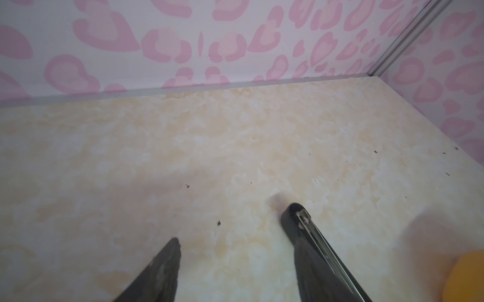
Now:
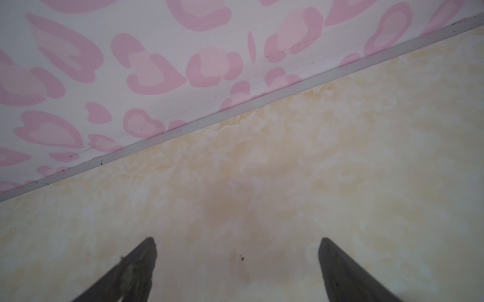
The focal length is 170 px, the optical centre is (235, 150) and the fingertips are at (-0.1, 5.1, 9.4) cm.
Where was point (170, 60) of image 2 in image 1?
[130, 24]
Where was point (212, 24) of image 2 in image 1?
[176, 12]
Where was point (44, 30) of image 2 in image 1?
out of view
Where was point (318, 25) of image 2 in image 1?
[243, 48]
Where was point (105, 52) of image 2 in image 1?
out of view
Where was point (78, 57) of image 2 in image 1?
out of view
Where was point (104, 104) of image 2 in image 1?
[30, 36]
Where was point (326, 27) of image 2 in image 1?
[248, 52]
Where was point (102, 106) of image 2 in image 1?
[26, 38]
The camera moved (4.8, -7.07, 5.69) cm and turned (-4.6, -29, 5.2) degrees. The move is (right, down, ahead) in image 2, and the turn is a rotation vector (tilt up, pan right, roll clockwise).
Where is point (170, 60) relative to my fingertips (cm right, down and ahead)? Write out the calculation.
Match in image 1: (130, 24)
Lens distortion: small
Without the rotation = (130, 24) rotated by (4.6, 29, -5.2) degrees = (214, 31)
Shift in x = 214 - 170 = 44 px
Pixels from centre = 214 - 235 = -21 px
Depth = (focal length * move right - pixels from centre * move ahead) / shift = (170 * 4.8 - (-21) * 5.69) / 44 = (816 - (-119.49)) / 44 = 935.49 / 44 = 21.3 cm
Right of the camera ~ -8.2 cm
Down from the camera ~ -10.7 cm
From the fingertips = (right, down, depth) - fingertips = (-8.2, -10.7, 21.3) - (-0.1, 5.1, 9.4) = (-8.1, -15.8, 11.9) cm
Between the fingers? no
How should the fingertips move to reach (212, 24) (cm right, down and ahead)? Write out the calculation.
Match in image 1: (176, 12)
Lens distortion: small
Without the rotation = (176, 12) rotated by (4.6, 29, -5.2) degrees = (251, 0)
Shift in x = 251 - 212 = 39 px
Pixels from centre = 251 - 235 = 16 px
Depth = (focal length * move right - pixels from centre * move ahead) / shift = (170 * 4.8 - 16 * 5.69) / 39 = (816 - 91.04) / 39 = 724.96 / 39 = 18.6 cm
Right of the camera ~ -2.5 cm
Down from the camera ~ -13.0 cm
From the fingertips = (right, down, depth) - fingertips = (-2.5, -13.0, 18.6) - (-0.1, 5.1, 9.4) = (-2.4, -18.1, 9.2) cm
Between the fingers? no
